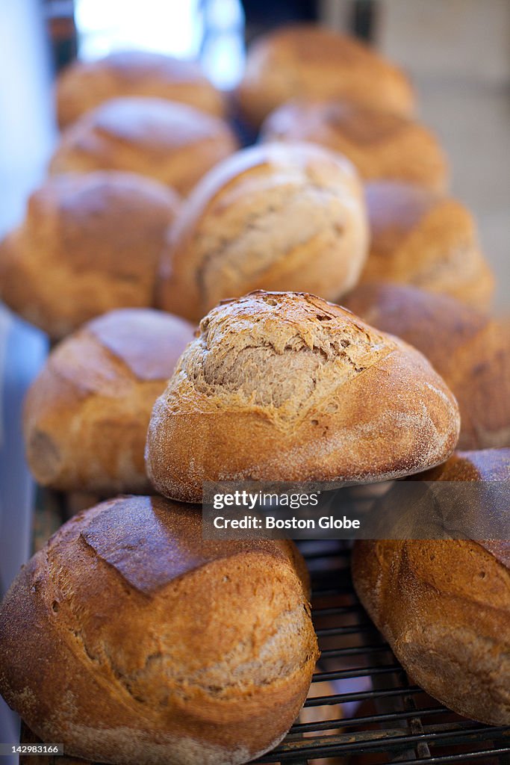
What's the span of the round bread loaf near column 295, row 402 along its longest direction (mm)?

210

From where this photo was taken, how far away is the round bread loaf near column 295, row 402 (mm)?

714

